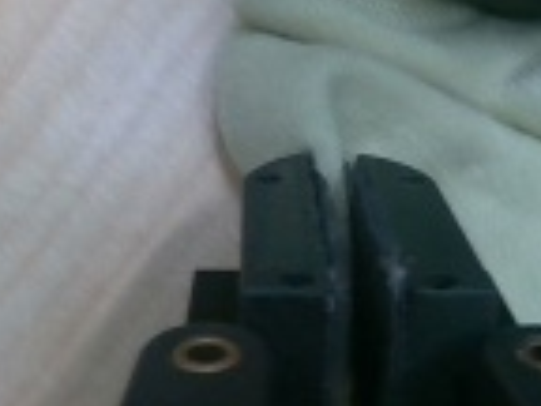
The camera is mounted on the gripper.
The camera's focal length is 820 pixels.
### Say which is more distant from the camera: the spot at (291, 389) or the spot at (306, 31).
1) the spot at (306, 31) 2) the spot at (291, 389)
1

### What is the distance between the camera and the spot at (490, 122)?
1) 0.062 m 2) 0.107 m 3) 0.035 m
2

### Could you work out the distance between the spot at (497, 28) and the spot at (306, 31)?
1) 0.015 m 2) 0.005 m 3) 0.026 m 4) 0.008 m
3

### What's the camera's distance to the spot at (441, 46)?
1) 0.064 m 2) 0.107 m
2

### Need depth of the spot at (524, 5) from the camera.
1) 0.048 m 2) 0.105 m 3) 0.022 m
2

### How far away does the spot at (497, 28) sit from the point where this was shot?
1) 0.067 m 2) 0.111 m 3) 0.024 m 4) 0.040 m
2

### How far would I have to move to get from the spot at (441, 46) to the spot at (178, 257) in a straight line?
1) 0.210 m 2) 0.045 m 3) 0.098 m
2

